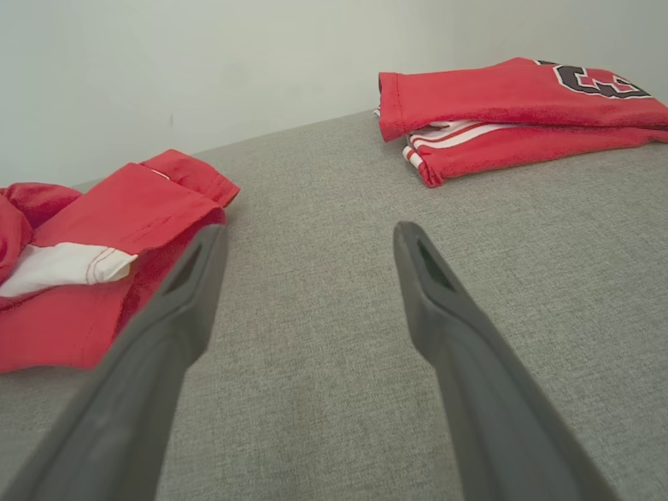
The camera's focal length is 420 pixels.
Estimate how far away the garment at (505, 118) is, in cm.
31.2
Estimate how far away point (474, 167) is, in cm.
28.2
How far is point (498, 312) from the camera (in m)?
0.195
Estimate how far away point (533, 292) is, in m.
0.201
